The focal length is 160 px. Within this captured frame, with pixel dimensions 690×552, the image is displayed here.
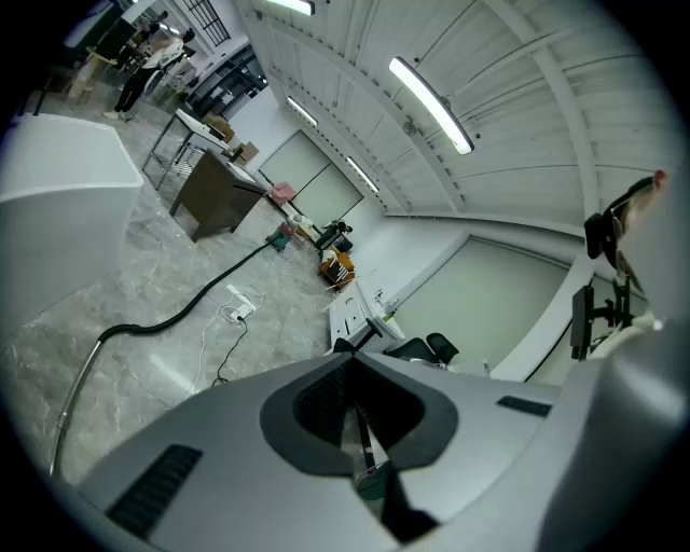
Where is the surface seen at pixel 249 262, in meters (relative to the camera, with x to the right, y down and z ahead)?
(-1.201, -0.158, 1.792)

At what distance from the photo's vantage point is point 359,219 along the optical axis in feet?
18.487

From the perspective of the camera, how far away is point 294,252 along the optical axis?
345.2 centimetres

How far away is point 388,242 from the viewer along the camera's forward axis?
380.8 centimetres

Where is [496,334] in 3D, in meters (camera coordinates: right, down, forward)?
(1.323, 0.532, 1.113)

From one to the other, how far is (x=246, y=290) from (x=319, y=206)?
15.728ft

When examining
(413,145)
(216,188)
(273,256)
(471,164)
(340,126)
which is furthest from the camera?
(340,126)

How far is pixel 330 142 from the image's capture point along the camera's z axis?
443.7 cm

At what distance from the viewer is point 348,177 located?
16.969 feet

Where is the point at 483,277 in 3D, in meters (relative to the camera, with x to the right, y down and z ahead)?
(1.580, 0.024, 1.592)

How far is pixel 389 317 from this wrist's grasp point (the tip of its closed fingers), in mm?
1631

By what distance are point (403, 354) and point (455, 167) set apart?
2486mm

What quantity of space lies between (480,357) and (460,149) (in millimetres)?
1994

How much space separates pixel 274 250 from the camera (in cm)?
265.3

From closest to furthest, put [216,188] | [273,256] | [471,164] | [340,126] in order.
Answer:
[216,188] < [471,164] < [273,256] < [340,126]

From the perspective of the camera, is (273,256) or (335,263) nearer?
(273,256)

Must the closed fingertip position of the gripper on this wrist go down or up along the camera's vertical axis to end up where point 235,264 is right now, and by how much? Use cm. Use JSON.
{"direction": "up", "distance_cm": 17.0}

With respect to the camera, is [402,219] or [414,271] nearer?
[414,271]

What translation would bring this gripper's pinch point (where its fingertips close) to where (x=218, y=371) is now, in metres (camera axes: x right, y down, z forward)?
(-0.770, 0.509, 0.608)

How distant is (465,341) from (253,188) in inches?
103.36

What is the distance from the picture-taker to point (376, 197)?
538.3 cm

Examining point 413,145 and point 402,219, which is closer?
point 413,145

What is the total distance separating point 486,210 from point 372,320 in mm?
2290

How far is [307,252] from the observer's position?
426.4cm

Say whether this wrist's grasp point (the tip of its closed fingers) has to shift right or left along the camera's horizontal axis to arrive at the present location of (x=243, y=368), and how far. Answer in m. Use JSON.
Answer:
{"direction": "left", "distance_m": 0.699}

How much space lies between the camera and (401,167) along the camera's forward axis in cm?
289.3

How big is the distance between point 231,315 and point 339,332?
3.603ft
